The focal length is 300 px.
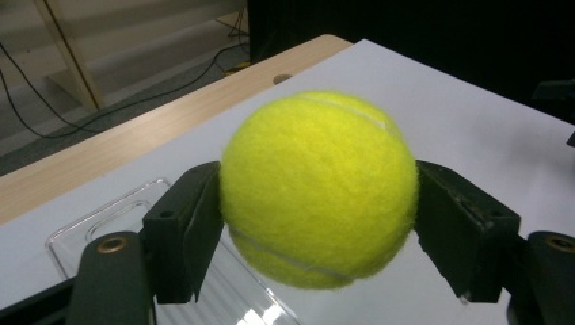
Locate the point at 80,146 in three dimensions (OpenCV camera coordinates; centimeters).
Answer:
(-29.5, -2.3, 41.6)

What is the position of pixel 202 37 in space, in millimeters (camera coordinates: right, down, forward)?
(-553, -817, 1905)

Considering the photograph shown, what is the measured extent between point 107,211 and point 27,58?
49.63 inches

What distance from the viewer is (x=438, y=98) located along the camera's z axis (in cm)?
53.9

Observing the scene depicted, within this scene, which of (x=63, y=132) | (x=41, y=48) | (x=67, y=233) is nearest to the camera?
(x=67, y=233)

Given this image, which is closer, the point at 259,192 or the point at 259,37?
the point at 259,192

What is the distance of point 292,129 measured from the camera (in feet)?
0.232

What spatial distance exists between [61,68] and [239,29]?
115.0 cm

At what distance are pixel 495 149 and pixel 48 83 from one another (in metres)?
1.714

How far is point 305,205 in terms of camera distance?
0.222ft

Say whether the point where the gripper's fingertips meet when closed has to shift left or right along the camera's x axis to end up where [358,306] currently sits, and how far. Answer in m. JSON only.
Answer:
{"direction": "right", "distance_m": 0.058}

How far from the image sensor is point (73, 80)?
4.185 ft

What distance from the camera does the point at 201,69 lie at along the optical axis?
1775 mm

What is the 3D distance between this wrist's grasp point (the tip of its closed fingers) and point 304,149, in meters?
0.047

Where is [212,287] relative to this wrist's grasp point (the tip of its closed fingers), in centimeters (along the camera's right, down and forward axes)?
(-8.2, 11.2, 16.6)

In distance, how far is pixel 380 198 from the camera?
0.225 feet

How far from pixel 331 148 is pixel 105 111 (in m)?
1.654

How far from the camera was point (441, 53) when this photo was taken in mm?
940

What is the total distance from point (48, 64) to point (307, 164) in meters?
1.508

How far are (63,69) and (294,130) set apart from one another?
1529 mm

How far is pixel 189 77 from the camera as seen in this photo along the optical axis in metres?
1.695

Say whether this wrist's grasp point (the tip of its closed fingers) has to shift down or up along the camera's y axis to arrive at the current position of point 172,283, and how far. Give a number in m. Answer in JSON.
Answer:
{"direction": "down", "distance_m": 0.021}

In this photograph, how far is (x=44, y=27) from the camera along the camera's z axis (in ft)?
3.606

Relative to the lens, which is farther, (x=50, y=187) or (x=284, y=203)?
(x=50, y=187)

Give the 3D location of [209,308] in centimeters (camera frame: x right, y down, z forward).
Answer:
(-7.2, 13.3, 26.8)

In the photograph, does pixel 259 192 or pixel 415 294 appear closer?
pixel 259 192

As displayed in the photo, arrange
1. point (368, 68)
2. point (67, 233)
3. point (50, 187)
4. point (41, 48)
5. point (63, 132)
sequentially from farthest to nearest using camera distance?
1. point (63, 132)
2. point (41, 48)
3. point (368, 68)
4. point (50, 187)
5. point (67, 233)
